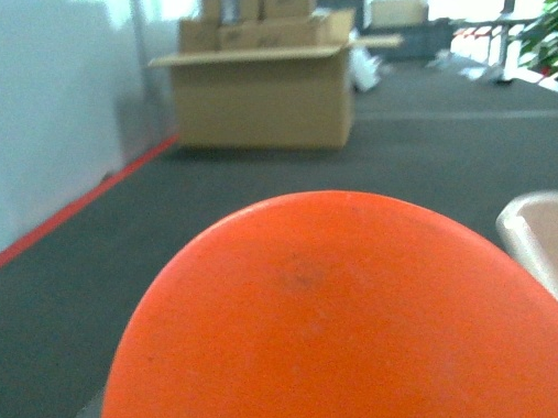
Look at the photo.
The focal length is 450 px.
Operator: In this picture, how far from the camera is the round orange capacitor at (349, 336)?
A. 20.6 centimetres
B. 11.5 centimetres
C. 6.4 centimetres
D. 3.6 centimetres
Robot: C
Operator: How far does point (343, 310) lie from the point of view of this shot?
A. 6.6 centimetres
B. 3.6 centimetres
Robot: A
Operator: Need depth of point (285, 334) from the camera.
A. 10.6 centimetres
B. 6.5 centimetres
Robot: B
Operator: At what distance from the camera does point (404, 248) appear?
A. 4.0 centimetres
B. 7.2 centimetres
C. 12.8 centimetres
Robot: B
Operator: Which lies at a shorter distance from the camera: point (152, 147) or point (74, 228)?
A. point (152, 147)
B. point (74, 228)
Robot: B
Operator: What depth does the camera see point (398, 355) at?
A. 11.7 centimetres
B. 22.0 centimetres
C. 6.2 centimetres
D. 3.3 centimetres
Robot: C
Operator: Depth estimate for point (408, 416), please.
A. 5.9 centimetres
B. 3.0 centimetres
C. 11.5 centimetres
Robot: A
